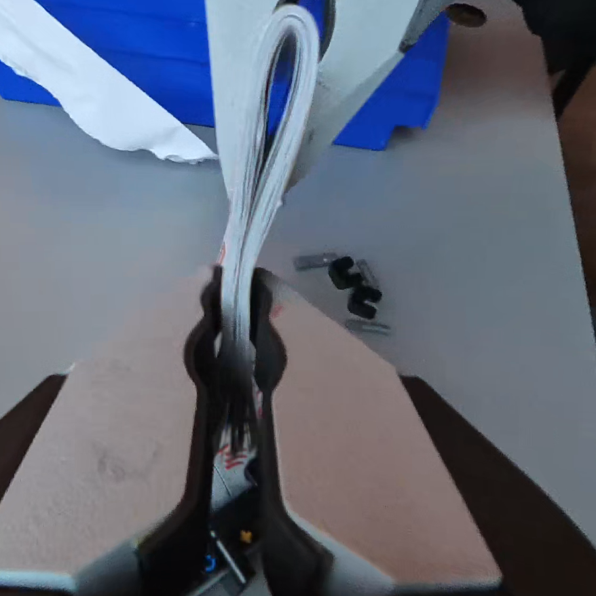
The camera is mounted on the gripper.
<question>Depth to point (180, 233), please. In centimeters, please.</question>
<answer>32.2</answer>
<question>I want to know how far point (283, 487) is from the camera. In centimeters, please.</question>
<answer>7.4</answer>
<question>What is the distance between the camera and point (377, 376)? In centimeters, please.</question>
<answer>9.7</answer>
